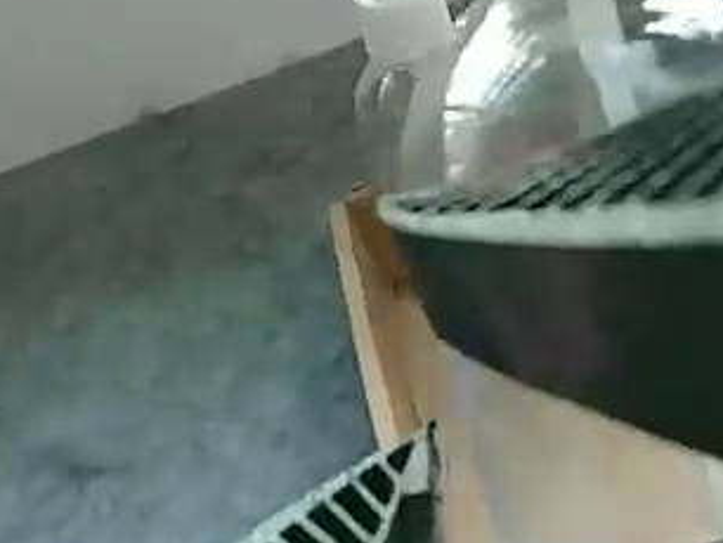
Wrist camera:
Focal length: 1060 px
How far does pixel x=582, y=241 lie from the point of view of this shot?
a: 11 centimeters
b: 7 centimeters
b
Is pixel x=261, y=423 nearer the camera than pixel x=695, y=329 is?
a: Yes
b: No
b
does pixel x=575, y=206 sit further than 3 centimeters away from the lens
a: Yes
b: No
a
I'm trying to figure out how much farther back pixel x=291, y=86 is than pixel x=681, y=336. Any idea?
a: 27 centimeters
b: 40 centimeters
b
